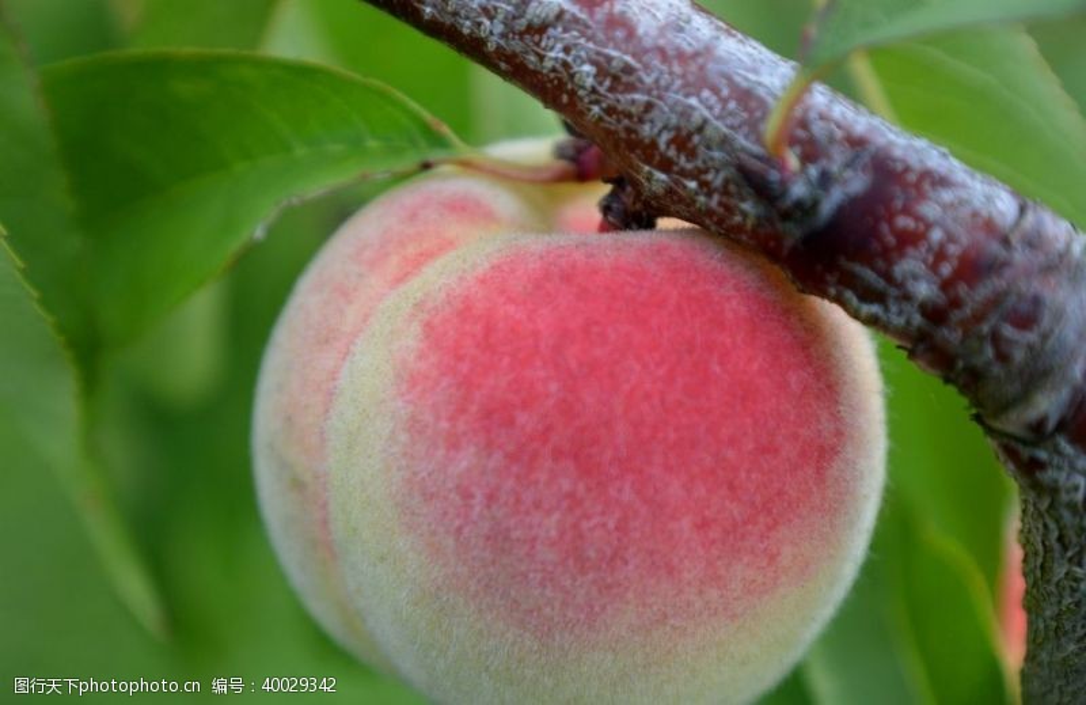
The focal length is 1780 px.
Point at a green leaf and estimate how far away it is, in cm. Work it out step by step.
Position in the image: (209, 162)
Endpoints: (79, 203), (401, 97)
Size in the image = sqrt((401 - 79)**2 + (203 - 97)**2) = 339 px
Physical size ~ 3.8 cm
Depth = focal length * physical size / size in the image = 1780 * 3.8 / 339 = 20.0 cm
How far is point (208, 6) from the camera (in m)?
0.21
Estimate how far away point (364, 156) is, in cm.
19.4
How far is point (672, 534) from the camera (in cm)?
16.4
